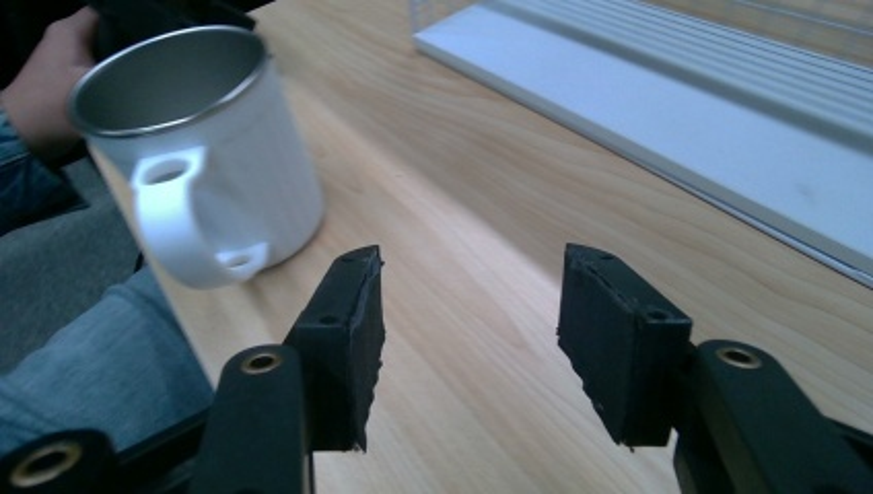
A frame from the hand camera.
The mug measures 75 mm across.
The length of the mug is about 123 mm.
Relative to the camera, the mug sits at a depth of 219 mm.
